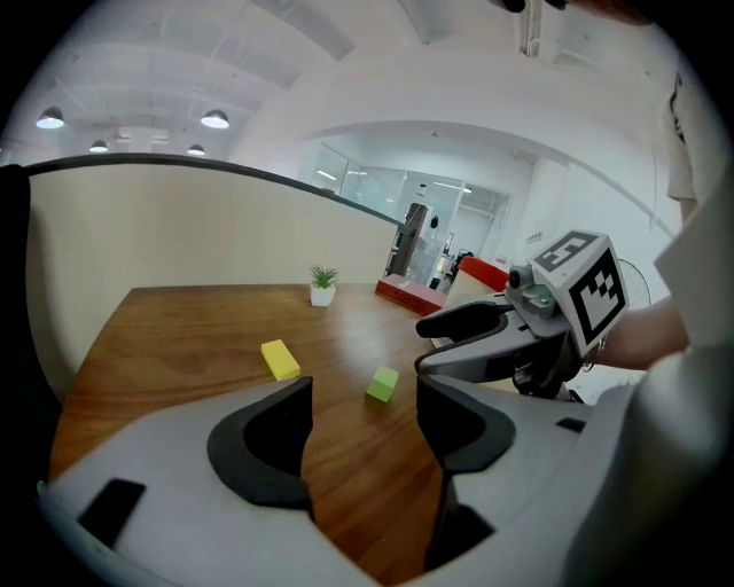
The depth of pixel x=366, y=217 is 32 inches.
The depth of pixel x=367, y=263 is 38 inches.
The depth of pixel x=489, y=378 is 4 inches.
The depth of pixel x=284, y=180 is 17 inches.
